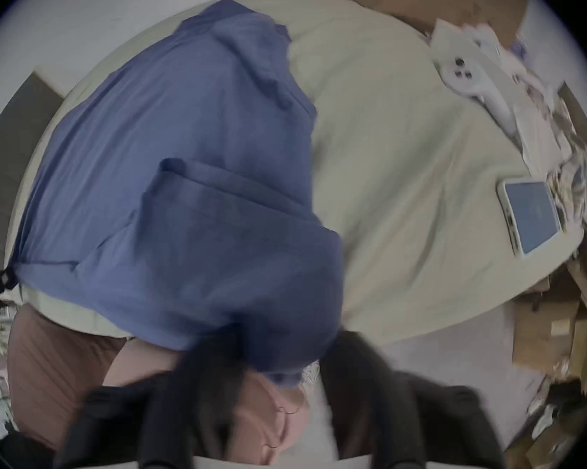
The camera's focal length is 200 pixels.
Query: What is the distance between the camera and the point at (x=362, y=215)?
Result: I'd say 12.0 centimeters.
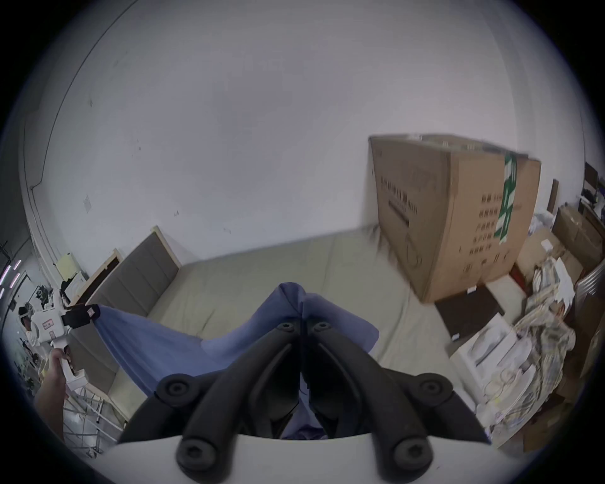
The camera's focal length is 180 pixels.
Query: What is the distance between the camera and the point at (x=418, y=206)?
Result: I'd say 48.1 centimeters.
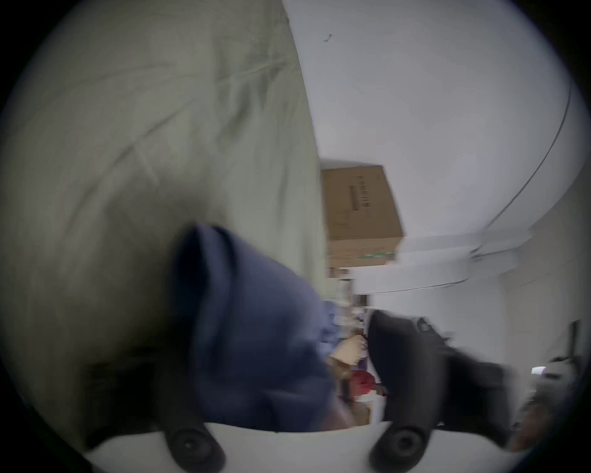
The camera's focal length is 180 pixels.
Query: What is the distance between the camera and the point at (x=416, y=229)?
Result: I'd say 204.1 centimeters.
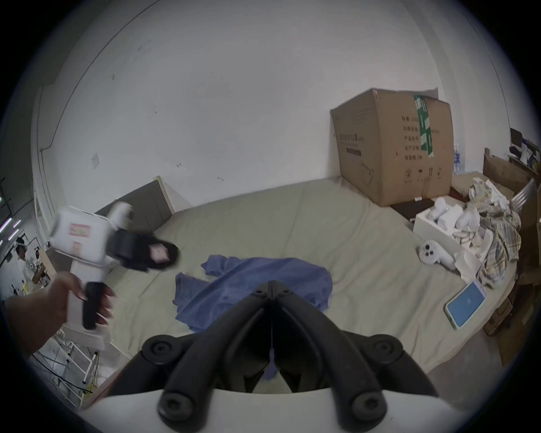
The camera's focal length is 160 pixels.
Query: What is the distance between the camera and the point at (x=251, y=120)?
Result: I'd say 100.6 centimeters.
